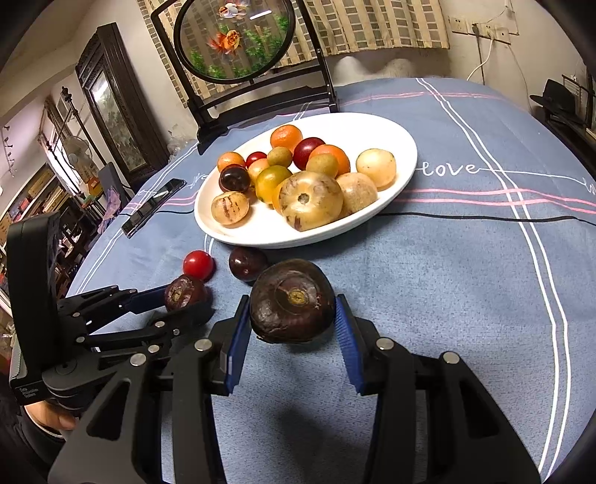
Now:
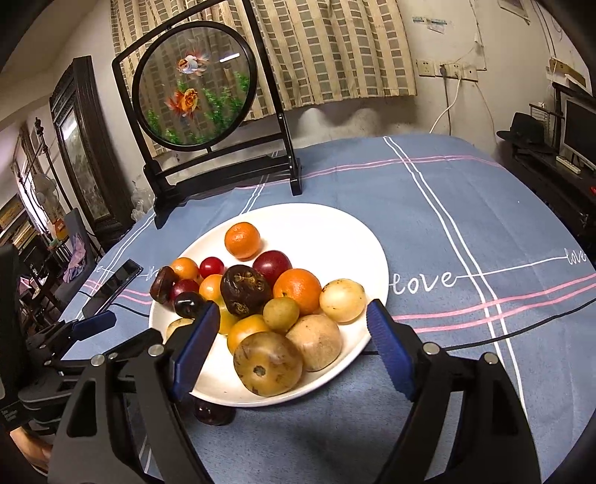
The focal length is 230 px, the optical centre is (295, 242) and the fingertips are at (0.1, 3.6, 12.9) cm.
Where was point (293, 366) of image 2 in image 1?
[335, 193]
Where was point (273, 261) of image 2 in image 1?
[312, 145]
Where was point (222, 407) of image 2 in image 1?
[259, 254]
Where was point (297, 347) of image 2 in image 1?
[338, 185]
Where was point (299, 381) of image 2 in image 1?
[339, 216]
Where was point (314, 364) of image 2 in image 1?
[353, 205]
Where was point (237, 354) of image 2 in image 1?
[283, 188]
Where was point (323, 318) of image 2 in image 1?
[359, 173]
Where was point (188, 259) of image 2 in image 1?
[235, 153]
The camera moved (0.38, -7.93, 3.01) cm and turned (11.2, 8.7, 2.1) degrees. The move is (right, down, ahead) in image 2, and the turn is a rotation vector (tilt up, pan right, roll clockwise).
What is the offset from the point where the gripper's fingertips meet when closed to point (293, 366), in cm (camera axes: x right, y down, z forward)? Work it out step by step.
Same point in image 1: (335, 193)
Lens distortion: too large to triangulate
Depth ~ 12.5 cm
Right of the camera ~ -0.1 cm
Down from the camera ~ 7.6 cm
From the fingertips = (right, down, depth) - fingertips = (-0.1, 7.6, 12.5) - (0.1, 3.6, 12.9) = (-0.2, 4.0, -0.4) cm
Between the fingers? no
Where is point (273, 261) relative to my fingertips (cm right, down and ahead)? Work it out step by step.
Same point in image 1: (312, 145)
Lens distortion: too large to triangulate
Depth ~ 21.5 cm
Right of the camera = (x - centre x) * depth / focal length = (273 - 295) * 21.5 / 230 = -2.1 cm
Down from the camera = (y - centre y) * depth / focal length = (261 - 242) * 21.5 / 230 = 1.8 cm
From the fingertips = (right, down, depth) - fingertips = (-2.1, 1.8, 21.5) - (0.1, 3.6, 12.9) = (-2.2, -1.8, 8.6) cm
Between the fingers? no
